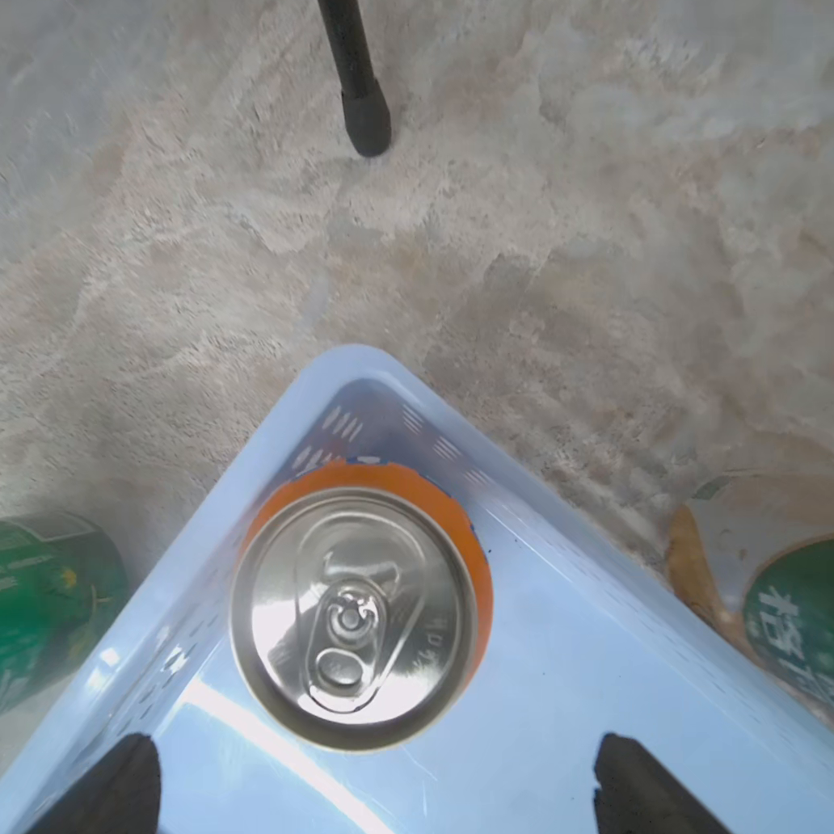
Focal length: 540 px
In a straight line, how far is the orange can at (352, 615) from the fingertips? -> 1.3 inches.
